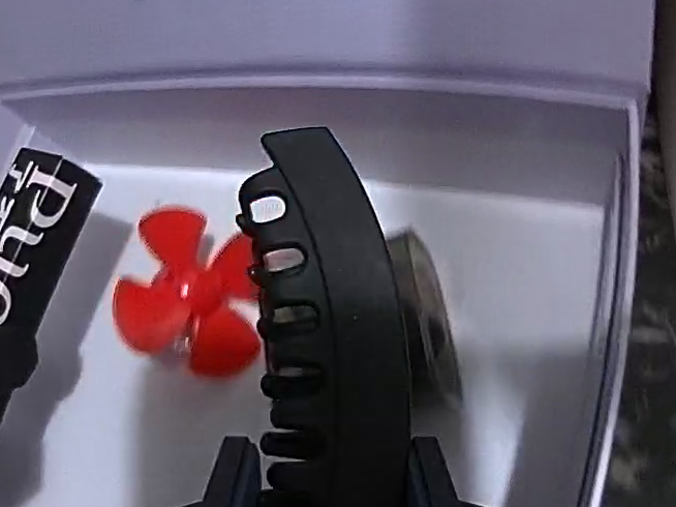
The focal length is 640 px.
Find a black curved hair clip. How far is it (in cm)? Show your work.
Location: (334, 339)
Edge pixels: (273, 428), (409, 427)
Size in pixels = √((409 - 273)² + (428 - 427)²) = 136 px
Actual size ≈ 2.4 cm
Distance from the camera = focal length × actual size / size in pixels = 640 × 2.4 / 136 = 11.3 cm
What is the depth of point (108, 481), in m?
0.20
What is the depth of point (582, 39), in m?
0.12
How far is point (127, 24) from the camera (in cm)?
16.9
